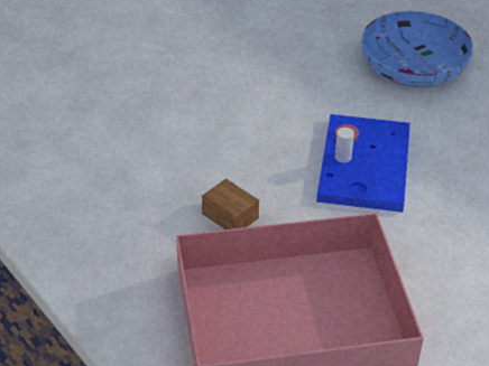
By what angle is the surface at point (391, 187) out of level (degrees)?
0

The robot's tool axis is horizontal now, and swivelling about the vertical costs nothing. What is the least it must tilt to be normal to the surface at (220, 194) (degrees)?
90

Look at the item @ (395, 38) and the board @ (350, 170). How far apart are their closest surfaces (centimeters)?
8

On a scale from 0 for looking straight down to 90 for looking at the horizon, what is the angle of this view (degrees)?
47

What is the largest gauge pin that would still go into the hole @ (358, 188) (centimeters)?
2

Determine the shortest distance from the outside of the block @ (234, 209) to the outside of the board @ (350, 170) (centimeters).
8

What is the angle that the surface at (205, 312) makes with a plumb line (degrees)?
90

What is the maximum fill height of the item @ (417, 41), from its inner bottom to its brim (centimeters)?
3

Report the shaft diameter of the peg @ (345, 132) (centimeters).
2

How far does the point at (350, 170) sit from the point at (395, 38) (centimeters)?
32

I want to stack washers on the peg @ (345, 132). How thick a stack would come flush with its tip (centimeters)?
4

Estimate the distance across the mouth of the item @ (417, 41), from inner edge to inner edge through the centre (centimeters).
16

